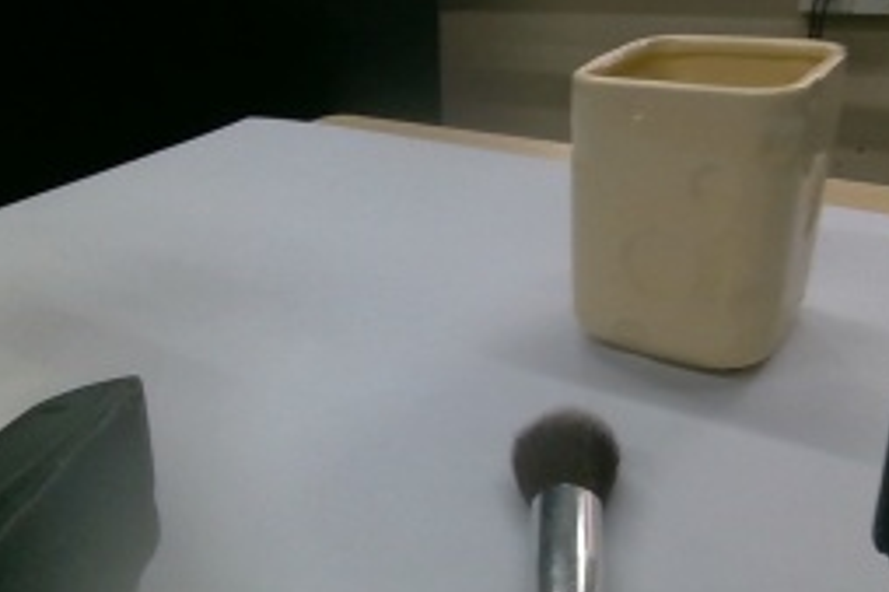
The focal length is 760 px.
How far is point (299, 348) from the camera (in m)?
0.34
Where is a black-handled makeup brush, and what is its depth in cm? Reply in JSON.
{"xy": [565, 446], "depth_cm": 22.8}
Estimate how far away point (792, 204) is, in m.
0.26
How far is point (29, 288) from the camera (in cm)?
42.0
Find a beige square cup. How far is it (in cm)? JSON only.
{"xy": [701, 110], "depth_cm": 24.2}
